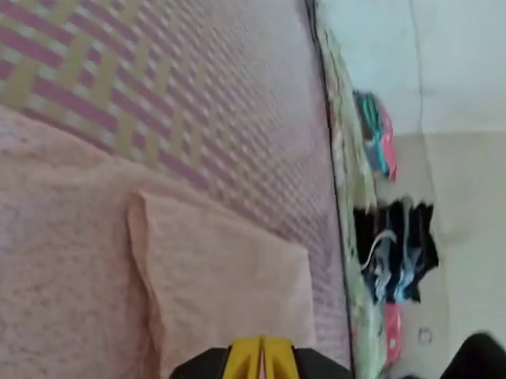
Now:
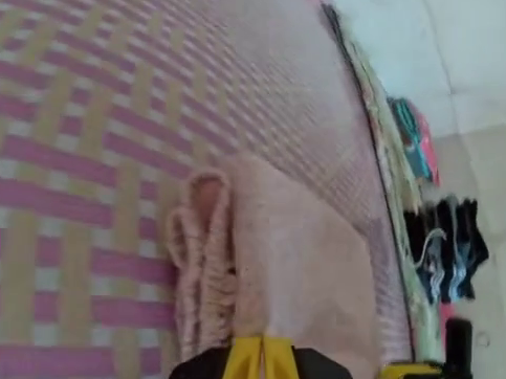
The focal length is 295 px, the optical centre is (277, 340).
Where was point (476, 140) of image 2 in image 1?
[439, 143]
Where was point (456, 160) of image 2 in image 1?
[416, 160]
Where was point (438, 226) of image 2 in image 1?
[389, 228]
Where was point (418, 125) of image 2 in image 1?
[381, 121]
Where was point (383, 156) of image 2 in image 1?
[339, 150]
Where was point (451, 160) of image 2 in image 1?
[410, 159]
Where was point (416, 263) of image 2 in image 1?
[361, 264]
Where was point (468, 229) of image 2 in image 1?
[420, 234]
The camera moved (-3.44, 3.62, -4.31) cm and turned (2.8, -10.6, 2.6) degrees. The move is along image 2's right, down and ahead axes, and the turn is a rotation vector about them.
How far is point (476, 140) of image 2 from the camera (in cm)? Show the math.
In image 1: (439, 143)
Lens distortion: too large to triangulate
Estimated depth ≈ 154.2 cm
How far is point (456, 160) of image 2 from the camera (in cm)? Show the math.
In image 1: (416, 160)
Lens distortion: too large to triangulate
Estimated depth ≈ 166.3 cm
